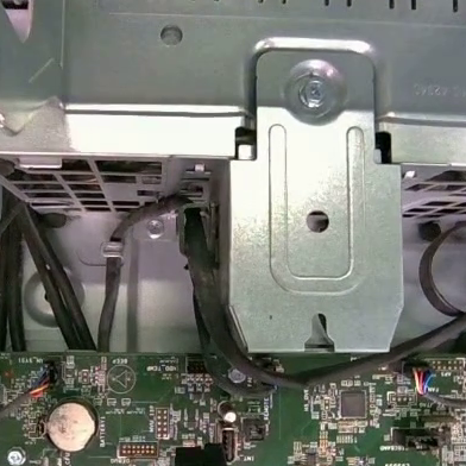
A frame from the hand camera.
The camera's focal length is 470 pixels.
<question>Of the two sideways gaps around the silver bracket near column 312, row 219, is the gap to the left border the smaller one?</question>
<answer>no</answer>
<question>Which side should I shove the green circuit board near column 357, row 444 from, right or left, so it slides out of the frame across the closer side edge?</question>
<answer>left</answer>
